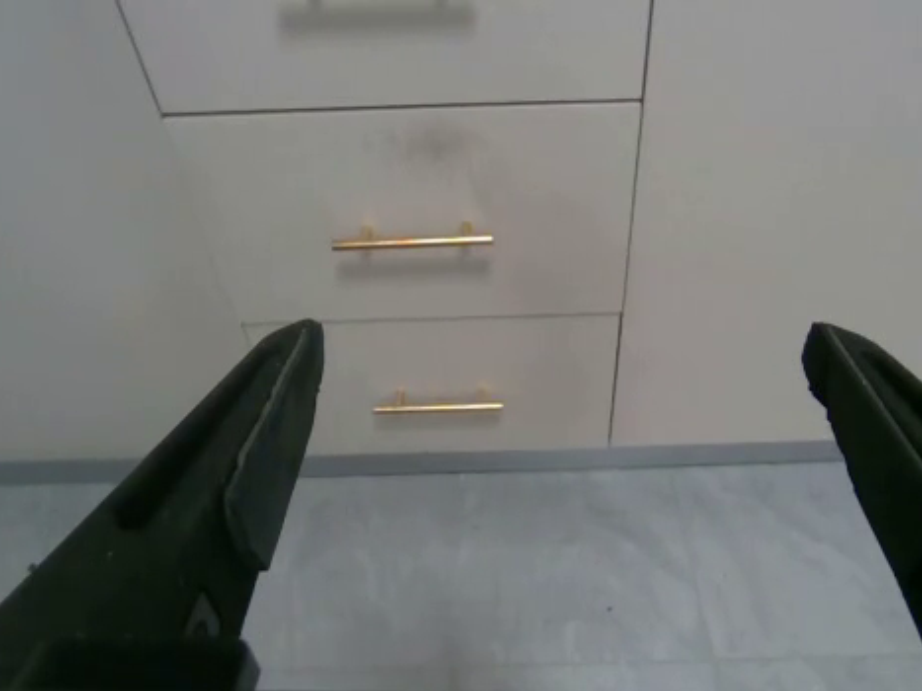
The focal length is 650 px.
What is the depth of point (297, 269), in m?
0.656
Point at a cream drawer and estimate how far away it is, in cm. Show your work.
Location: (512, 168)
Edge pixels: (210, 218), (631, 208)
Apparent span = sqrt((631 - 210)**2 + (218 - 208)**2) = 421 px
True span ~ 39.9 cm
Distance = focal length * true span / apparent span = 650 * 39.9 / 421 = 61.6 cm
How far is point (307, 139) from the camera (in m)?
0.567
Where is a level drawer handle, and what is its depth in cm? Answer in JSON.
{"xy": [459, 239], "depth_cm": 63.1}
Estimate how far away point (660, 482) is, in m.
0.873
